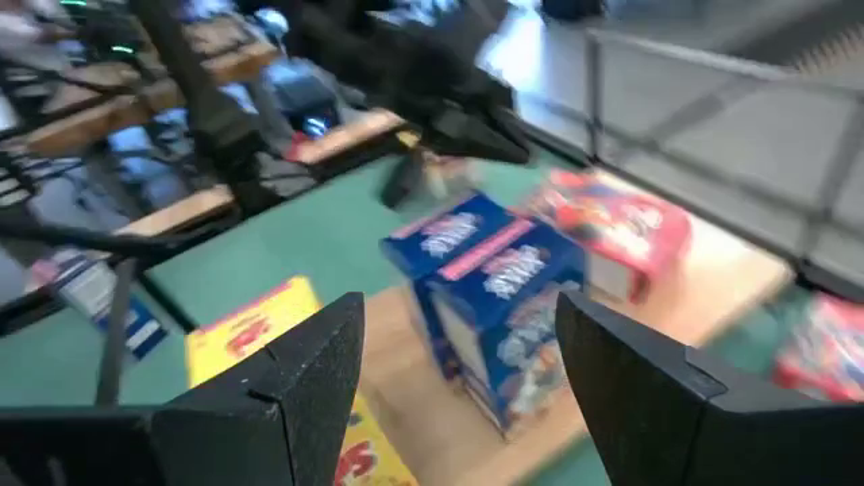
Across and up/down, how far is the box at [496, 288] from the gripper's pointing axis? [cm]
Go 2.0 centimetres right and 3.9 centimetres down.
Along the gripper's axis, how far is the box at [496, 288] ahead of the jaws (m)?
Approximately 0.091 metres.
